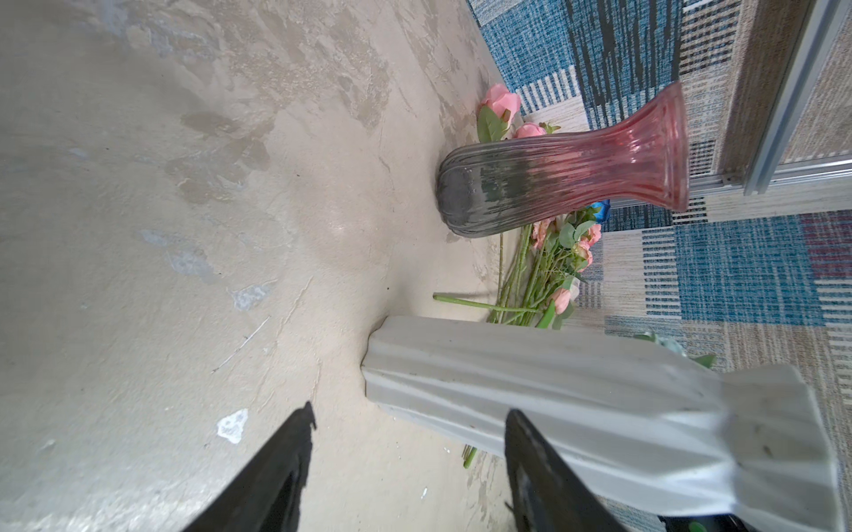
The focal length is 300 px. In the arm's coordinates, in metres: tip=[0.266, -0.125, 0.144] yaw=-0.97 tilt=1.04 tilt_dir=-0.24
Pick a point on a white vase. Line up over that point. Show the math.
White vase: pixel (679, 438)
Spot straight below the gripper: (229, 372)
Gap right in the image ≈ 0.103 m
Gap up in the image ≈ -0.018 m
Image right, in the arm's axes = (cos(yaw), sin(yaw)) = (cos(-0.97), sin(-0.97)) = (0.565, -0.825)
Image up, in the arm's axes = (-sin(yaw), cos(yaw)) = (0.825, 0.565)
Move = gap right × image right + gap up × image up = 0.103 × (0.565, -0.825) + (-0.018) × (0.825, 0.565) = (0.043, -0.095) m
New position = tip + move = (0.266, -0.125) + (0.043, -0.095) = (0.309, -0.220) m
Length of the move = √(0.043² + (-0.095)²) = 0.104 m
Lined up already (within 0.02 m)? 0.104 ≥ 0.02, so no
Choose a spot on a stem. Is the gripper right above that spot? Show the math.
Stem: pixel (439, 298)
Spot straight below the gripper: (229, 372)
Gap right in the image ≈ 0.215 m
Gap up in the image ≈ 0.043 m
Image right, in the arm's axes = (cos(yaw), sin(yaw)) = (cos(-0.97), sin(-0.97)) = (0.565, -0.825)
Image up, in the arm's axes = (-sin(yaw), cos(yaw)) = (0.825, 0.565)
Move = gap right × image right + gap up × image up = 0.215 × (0.565, -0.825) + 0.043 × (0.825, 0.565) = (0.157, -0.153) m
New position = tip + move = (0.266, -0.125) + (0.157, -0.153) = (0.423, -0.278) m
Length of the move = √(0.157² + (-0.153)²) = 0.219 m
Lined up (within 0.02 m)? 0.219 ≥ 0.02, so no
